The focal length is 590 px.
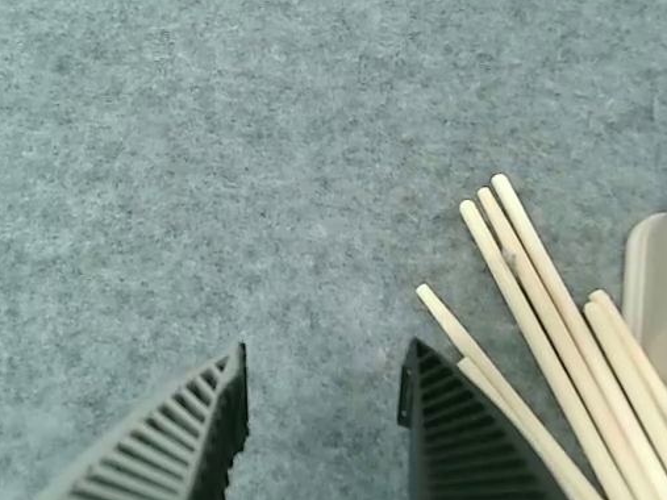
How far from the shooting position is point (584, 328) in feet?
0.623

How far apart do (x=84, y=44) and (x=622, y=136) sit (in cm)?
22.1

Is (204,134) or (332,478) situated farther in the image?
(204,134)

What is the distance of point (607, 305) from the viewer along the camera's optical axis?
193 mm

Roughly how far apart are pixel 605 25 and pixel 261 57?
0.150m

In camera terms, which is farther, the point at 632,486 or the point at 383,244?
the point at 383,244

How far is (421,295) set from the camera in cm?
20.0

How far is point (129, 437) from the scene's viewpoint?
9.8 centimetres

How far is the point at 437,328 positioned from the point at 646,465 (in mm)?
70

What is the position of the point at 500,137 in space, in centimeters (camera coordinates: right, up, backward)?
(6.5, 4.4, -23.7)

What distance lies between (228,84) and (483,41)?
0.110 meters

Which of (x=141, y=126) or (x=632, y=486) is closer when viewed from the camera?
(x=632, y=486)

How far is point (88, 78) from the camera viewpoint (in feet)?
0.800

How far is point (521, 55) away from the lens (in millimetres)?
253

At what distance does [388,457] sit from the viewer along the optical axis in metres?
0.182

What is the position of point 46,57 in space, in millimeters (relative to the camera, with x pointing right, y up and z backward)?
(-119, 80, -245)

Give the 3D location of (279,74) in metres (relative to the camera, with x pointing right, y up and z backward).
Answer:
(-0.023, 0.073, -0.248)

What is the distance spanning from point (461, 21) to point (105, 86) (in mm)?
153

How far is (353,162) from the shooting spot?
0.230 meters

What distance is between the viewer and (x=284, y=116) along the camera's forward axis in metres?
0.239
